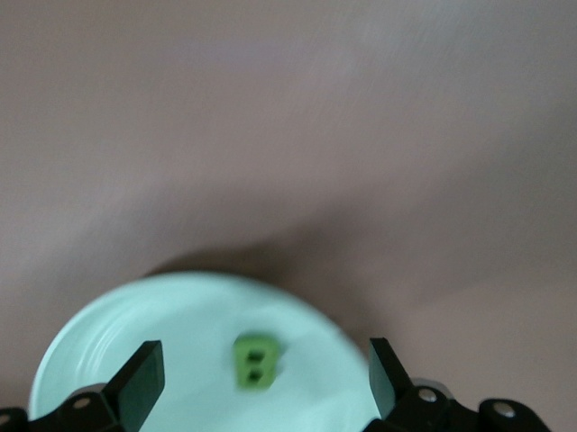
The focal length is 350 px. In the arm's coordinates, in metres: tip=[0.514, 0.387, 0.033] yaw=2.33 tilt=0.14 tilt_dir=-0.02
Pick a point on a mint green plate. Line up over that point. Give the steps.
Mint green plate: at (196, 312)
Going straight down, the gripper lands at: (275, 313)
Gap right in the image ≈ -0.045 m
Gap up in the image ≈ 0.000 m
Image right, in the arm's axes = (cos(yaw), sin(yaw)) = (cos(2.33), sin(2.33)) = (-0.688, 0.725)
Image up, in the arm's axes = (-sin(yaw), cos(yaw)) = (-0.725, -0.688)
Move = gap right · image right + gap up · image up = -0.045 · (-0.688, 0.725) + 0.000 · (-0.725, -0.688) = (0.031, -0.033) m
Target = tip + move = (0.514, 0.387) + (0.031, -0.033) = (0.545, 0.354) m
Length of the move = √(0.031² + (-0.033)²) = 0.045 m
Already lined up (within 0.02 m)? 0.045 ≥ 0.02, so no
